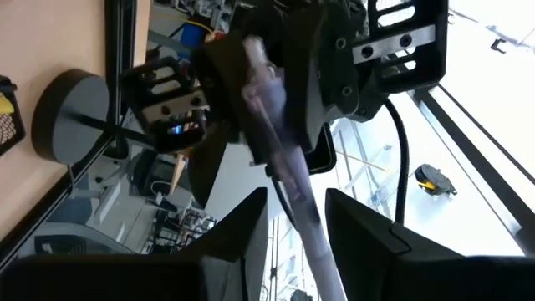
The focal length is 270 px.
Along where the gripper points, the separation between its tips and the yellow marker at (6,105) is 7 cm.
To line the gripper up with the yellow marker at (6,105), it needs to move 18 cm left.
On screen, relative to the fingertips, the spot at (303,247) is lower.
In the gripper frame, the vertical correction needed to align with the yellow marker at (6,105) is 2 cm up.
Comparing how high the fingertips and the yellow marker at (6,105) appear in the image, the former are lower.
